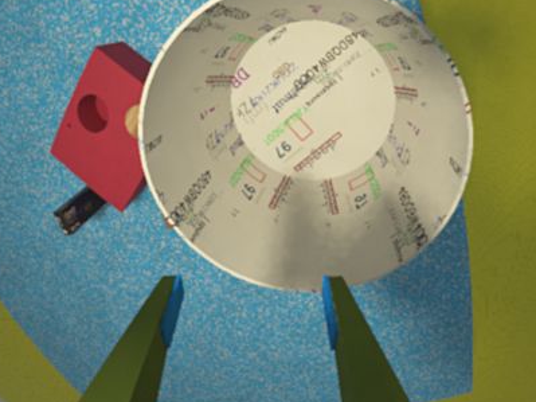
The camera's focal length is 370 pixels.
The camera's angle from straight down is 30 degrees.
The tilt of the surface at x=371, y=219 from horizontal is 81 degrees.
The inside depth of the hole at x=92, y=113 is 4.2 cm.
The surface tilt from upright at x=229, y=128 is 13 degrees.
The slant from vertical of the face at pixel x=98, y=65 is 90 degrees.
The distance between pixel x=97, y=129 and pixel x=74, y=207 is 10.6 cm.
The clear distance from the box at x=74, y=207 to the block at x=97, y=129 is 1.7 cm.
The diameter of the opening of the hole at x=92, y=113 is 4.8 cm.
